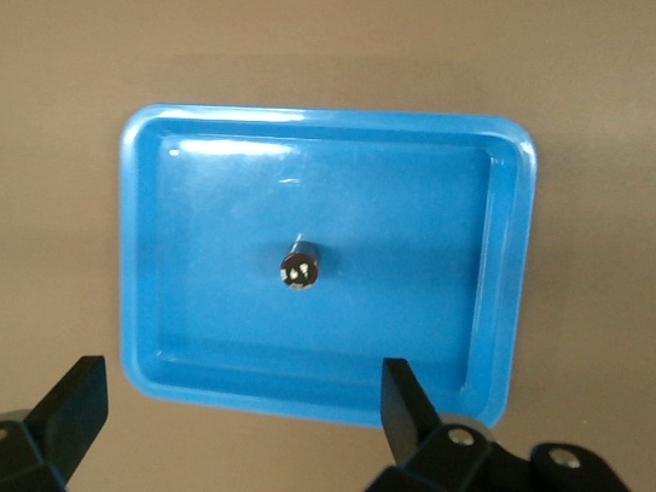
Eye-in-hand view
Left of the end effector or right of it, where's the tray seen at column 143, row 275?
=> For the tray seen at column 143, row 275, it's left.
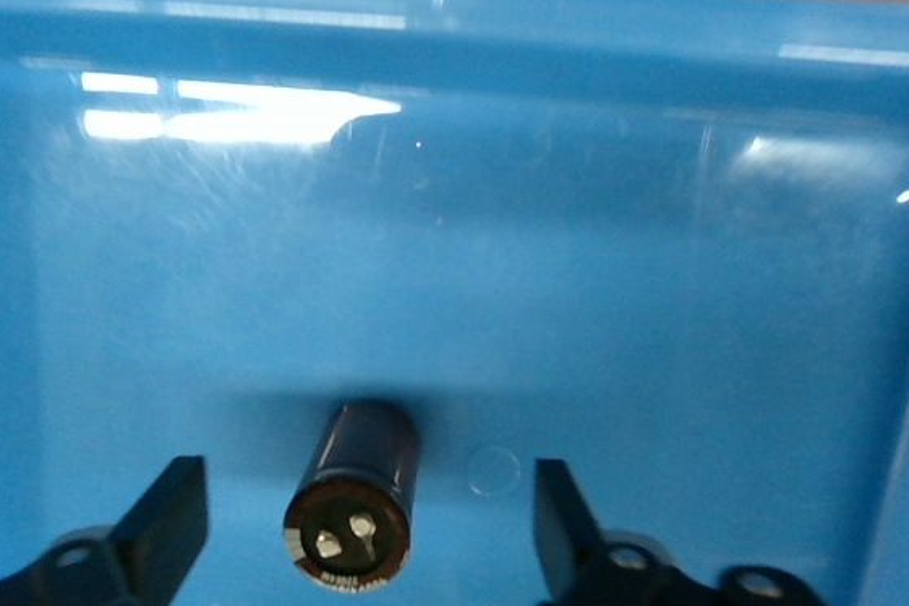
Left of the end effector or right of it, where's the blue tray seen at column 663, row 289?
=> For the blue tray seen at column 663, row 289, it's right.
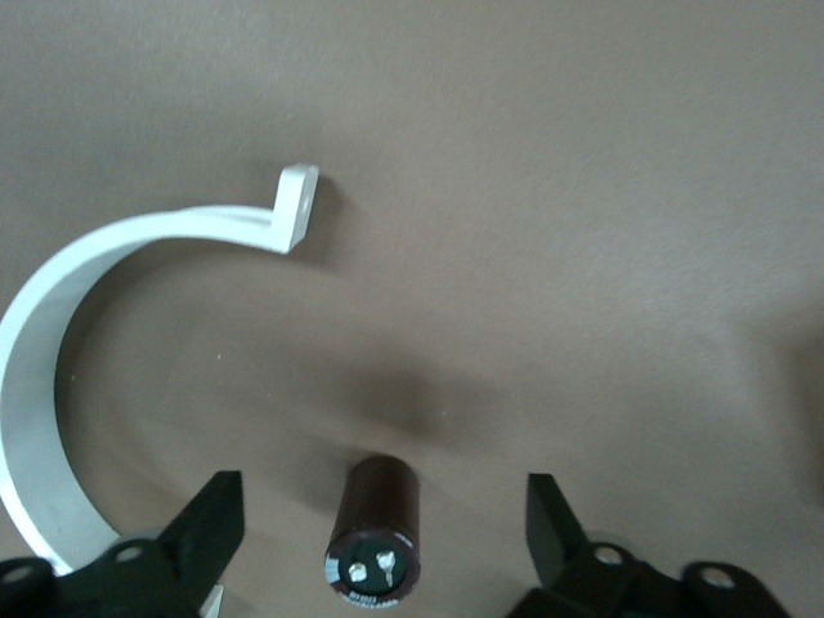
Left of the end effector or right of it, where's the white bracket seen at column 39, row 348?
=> For the white bracket seen at column 39, row 348, it's left.
